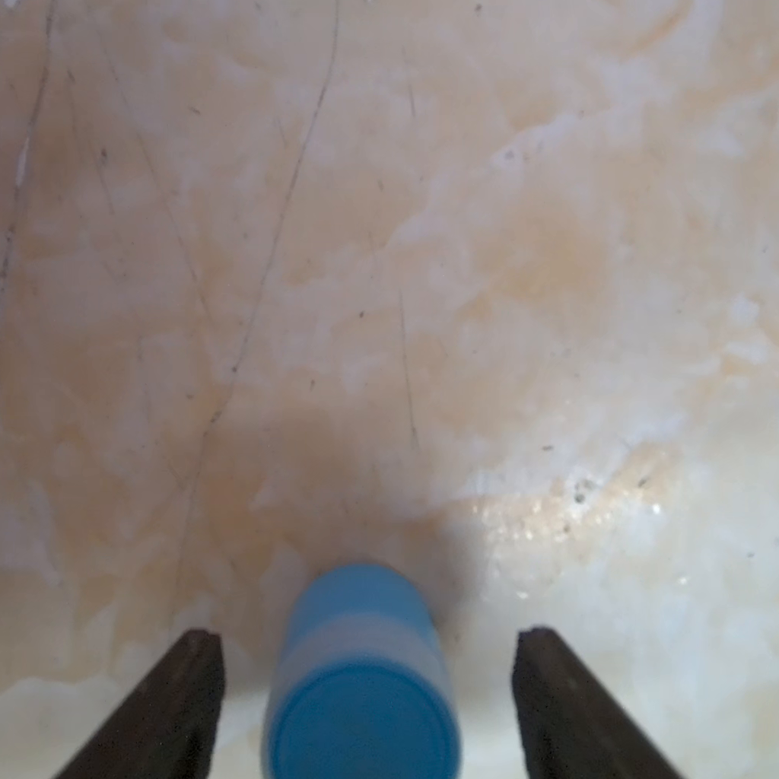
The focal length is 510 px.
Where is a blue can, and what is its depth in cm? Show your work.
Position in the image: (363, 742)
Opposite edges: (270, 698), (452, 698)
Size in pixels = 452 - 270 = 182 px
Physical size ≈ 2.9 cm
Distance = focal length * physical size / size in pixels = 510 * 2.9 / 182 = 8.1 cm
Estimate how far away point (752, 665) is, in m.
0.119
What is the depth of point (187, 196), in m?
0.108
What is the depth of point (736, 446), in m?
0.115
